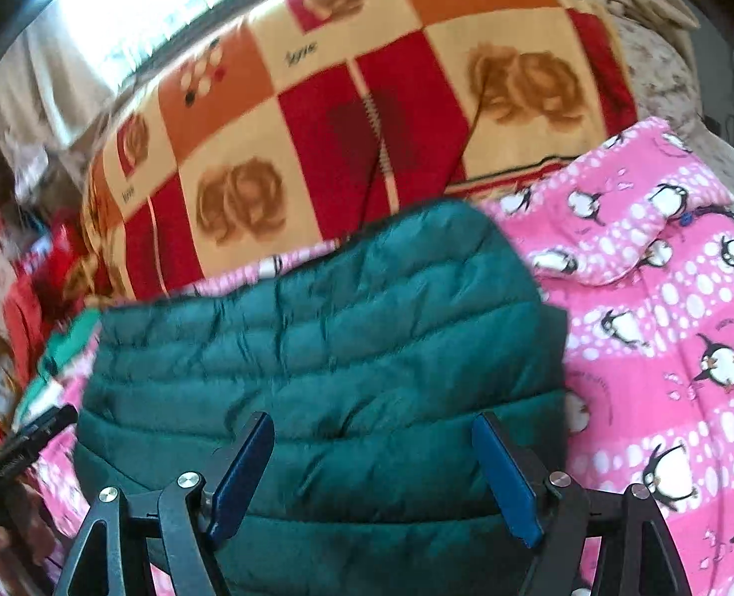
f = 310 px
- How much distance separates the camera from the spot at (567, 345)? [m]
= 0.222
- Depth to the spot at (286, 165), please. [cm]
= 44.5
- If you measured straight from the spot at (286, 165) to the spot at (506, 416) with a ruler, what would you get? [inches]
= 18.1
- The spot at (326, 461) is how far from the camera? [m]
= 0.128
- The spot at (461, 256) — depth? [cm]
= 17.8
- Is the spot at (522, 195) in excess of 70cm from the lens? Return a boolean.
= False
